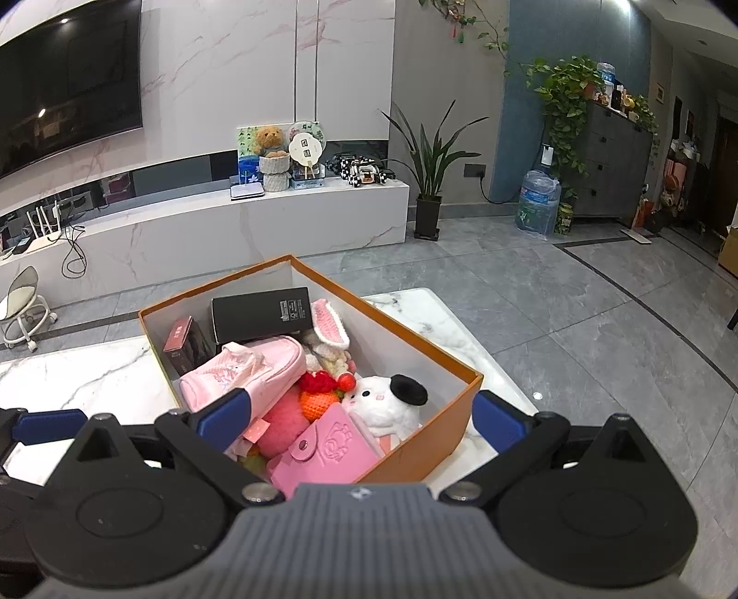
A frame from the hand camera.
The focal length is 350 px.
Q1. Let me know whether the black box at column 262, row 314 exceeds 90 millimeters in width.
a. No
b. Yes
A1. a. No

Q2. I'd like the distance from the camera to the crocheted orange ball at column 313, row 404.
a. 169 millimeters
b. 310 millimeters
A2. b. 310 millimeters

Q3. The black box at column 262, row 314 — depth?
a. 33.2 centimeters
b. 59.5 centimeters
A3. a. 33.2 centimeters

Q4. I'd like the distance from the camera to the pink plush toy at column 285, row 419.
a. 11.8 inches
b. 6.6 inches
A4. a. 11.8 inches

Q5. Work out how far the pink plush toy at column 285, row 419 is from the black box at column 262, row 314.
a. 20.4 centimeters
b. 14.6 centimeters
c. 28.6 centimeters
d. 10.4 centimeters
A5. d. 10.4 centimeters

